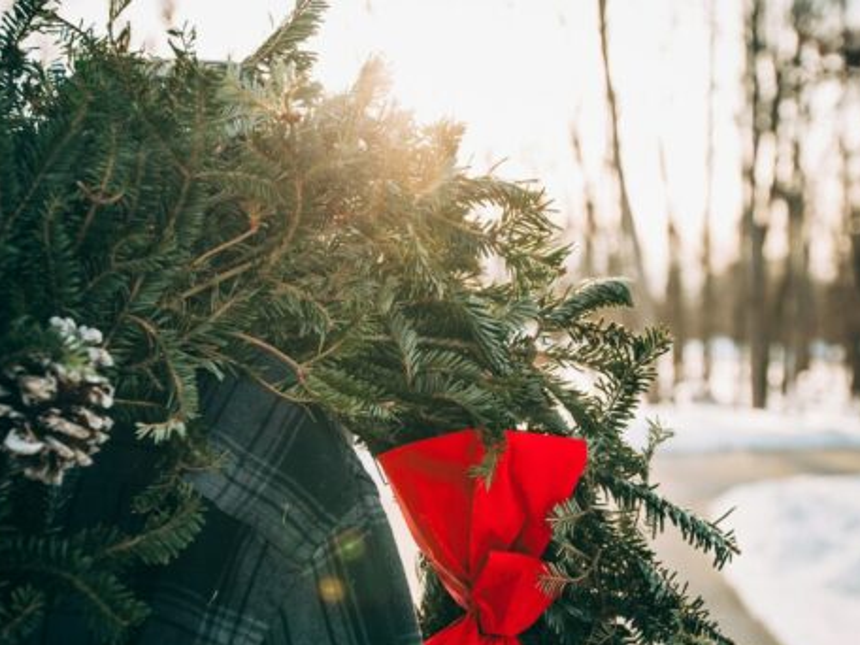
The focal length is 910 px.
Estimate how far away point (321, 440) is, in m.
0.473
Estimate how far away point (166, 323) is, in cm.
45.3
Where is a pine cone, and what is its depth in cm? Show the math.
Location: (49, 406)
Opposite edges: (12, 461), (100, 334)
Apparent size = √((100 − 12)² + (461 − 334)²) = 155 px
True size ≈ 7.0 cm
Distance from the camera = focal length × true size / apparent size = 910 × 7.0 / 155 = 41.1 cm
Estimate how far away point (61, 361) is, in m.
0.412
